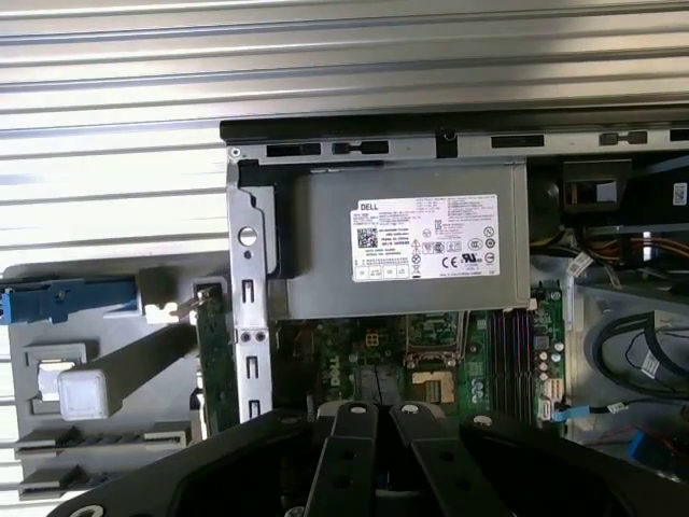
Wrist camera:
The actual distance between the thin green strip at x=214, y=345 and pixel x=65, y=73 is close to 28 cm.
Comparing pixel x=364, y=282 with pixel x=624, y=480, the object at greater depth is pixel x=364, y=282.
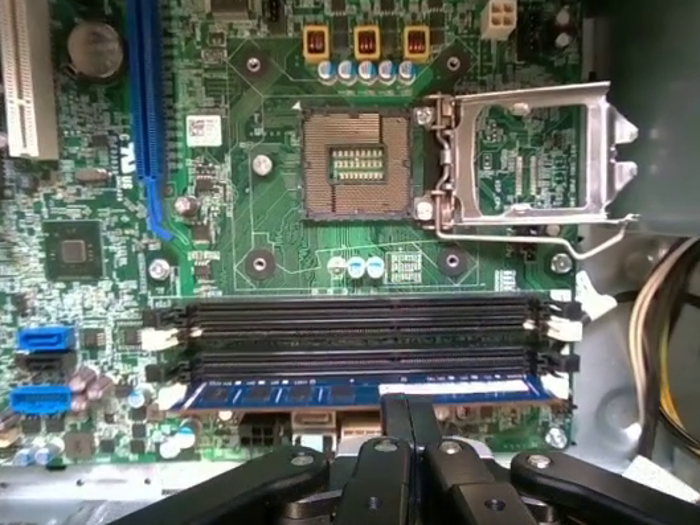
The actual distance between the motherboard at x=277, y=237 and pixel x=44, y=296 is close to 9 cm.
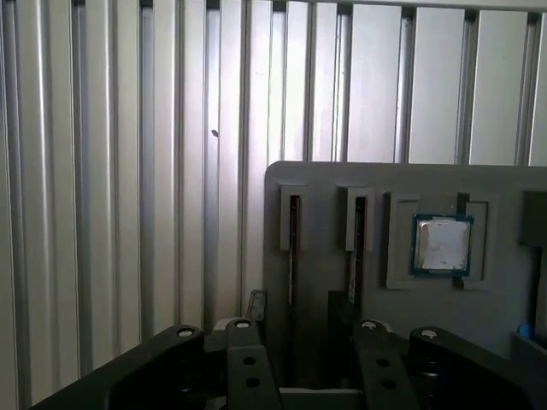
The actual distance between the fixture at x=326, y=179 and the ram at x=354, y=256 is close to 5 cm.
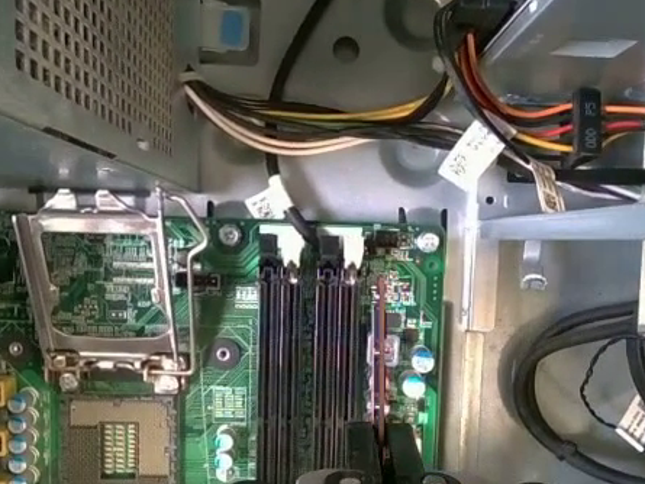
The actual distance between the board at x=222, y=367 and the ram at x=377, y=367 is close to 6 cm.
